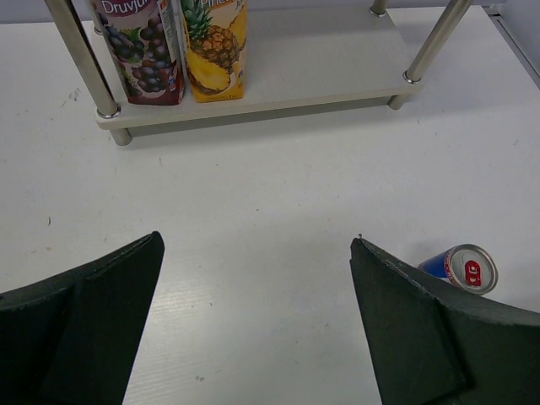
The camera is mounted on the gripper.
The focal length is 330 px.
The pineapple carton near (214, 24): still ahead of the fingertips after they advance 20 cm in the direction they face? Write 1 for yes and 0 for no.
=> 1
The grape juice carton near (137, 27): still ahead of the fingertips after they advance 13 cm in the direction they face? Write 1 for yes and 0 for no.
=> 1
Test item: indicate whether the pineapple carton near (214, 24) is located left or right of the gripper.
=> left
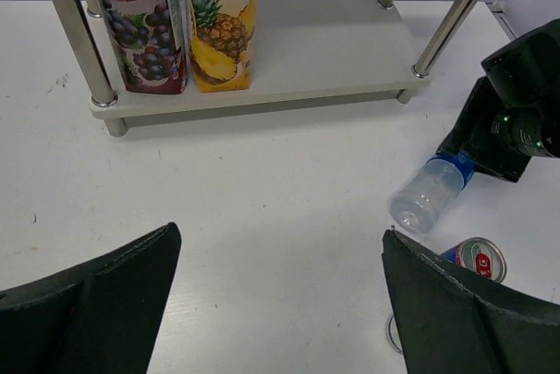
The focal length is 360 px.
The bottle near (418, 206): still ahead of the fingertips after they advance 9 cm in the direction they face? Write 1 for yes and 0 for no.
=> 1
Test item: indicate whether the bottle near (418, 206) is located left or right of the gripper.
=> right
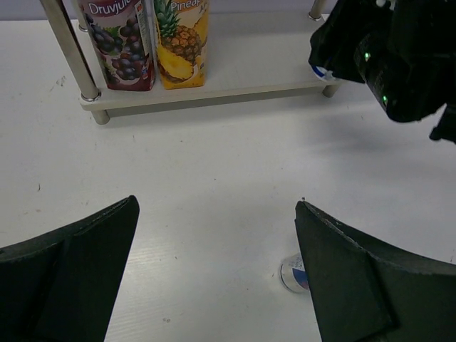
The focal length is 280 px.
The round metal post near (84, 82): still ahead of the fingertips after they advance 50 cm in the direction they face? Write 1 for yes and 0 for no.
=> 0
Test item: indicate whether the round metal post near (84, 82) is located left or right of the gripper.
=> left
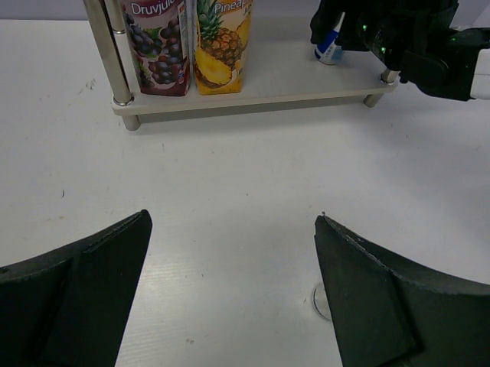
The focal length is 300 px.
The grape juice carton near (155, 22): still ahead of the fingertips after they advance 50 cm in the direction they face? Write 1 for yes and 0 for no.
=> 0
Test item: indicate whether the pineapple carton near (222, 21) is located left or right of the gripper.
=> left
